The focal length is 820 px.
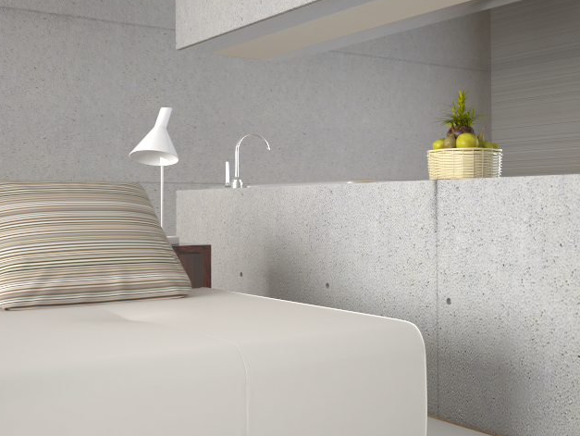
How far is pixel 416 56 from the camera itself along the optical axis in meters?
7.96

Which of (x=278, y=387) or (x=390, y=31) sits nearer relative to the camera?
(x=278, y=387)

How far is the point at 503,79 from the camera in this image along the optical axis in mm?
8411

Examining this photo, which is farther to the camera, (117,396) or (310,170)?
(310,170)

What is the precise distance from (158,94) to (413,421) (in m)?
4.40

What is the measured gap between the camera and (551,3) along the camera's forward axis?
788cm

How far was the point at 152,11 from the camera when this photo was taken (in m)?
6.41

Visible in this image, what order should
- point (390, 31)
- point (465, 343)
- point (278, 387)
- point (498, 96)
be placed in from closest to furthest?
point (278, 387), point (465, 343), point (390, 31), point (498, 96)

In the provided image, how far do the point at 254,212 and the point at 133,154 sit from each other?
2.94 ft

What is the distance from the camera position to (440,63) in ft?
26.7

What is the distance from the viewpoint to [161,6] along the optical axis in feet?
21.2

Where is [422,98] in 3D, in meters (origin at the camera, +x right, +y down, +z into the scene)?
(1.31, -1.18, 8.00)

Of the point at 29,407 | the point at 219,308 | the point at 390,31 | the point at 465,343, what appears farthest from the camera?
the point at 390,31

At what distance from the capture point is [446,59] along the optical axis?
8188mm

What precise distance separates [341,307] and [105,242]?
1265 mm

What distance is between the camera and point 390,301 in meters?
3.73

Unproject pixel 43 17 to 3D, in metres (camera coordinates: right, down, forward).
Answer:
(-1.78, -1.45, 5.94)

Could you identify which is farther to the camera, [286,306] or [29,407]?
[286,306]

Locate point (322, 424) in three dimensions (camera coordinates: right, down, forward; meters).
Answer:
(0.10, 0.60, 2.41)

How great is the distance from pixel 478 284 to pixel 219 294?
1.11 m

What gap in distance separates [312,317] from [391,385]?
15.5 inches

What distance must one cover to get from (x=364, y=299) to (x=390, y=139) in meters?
4.11

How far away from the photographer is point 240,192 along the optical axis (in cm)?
484
